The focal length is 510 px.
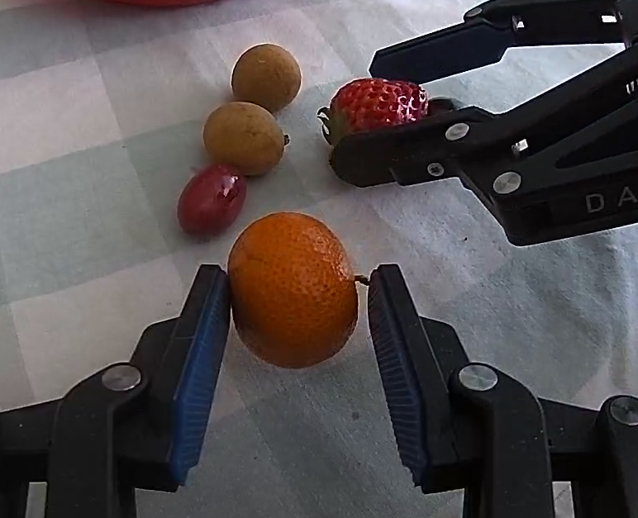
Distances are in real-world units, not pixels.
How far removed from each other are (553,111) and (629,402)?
77 mm

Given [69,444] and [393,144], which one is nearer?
[69,444]

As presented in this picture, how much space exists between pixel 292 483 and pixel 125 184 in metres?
0.112

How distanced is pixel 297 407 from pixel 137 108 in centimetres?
12.9

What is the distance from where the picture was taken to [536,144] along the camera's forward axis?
12.3 centimetres

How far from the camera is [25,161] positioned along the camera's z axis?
16.2 cm

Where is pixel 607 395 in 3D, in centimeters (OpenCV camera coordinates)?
(9.8, 5.2, 15.3)

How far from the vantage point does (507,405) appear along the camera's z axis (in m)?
0.077

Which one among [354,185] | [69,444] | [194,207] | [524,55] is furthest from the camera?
[524,55]

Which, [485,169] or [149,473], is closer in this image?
[149,473]

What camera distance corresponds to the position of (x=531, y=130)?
121 millimetres

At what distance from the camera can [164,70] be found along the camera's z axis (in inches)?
7.91

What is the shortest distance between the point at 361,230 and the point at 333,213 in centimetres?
1.2

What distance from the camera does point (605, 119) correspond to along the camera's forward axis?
10.5 centimetres

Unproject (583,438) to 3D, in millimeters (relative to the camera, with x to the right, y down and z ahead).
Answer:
(44, 32, 75)

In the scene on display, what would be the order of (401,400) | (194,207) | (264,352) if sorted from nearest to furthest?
(401,400) < (264,352) < (194,207)

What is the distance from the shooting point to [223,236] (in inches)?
6.52

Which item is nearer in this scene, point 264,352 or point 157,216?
point 264,352

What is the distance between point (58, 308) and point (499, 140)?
0.438ft

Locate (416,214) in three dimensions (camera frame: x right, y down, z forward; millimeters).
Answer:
(36, -16, 186)

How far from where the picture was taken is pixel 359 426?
0.462 ft

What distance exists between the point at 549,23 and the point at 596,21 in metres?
0.018

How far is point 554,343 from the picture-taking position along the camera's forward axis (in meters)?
0.164
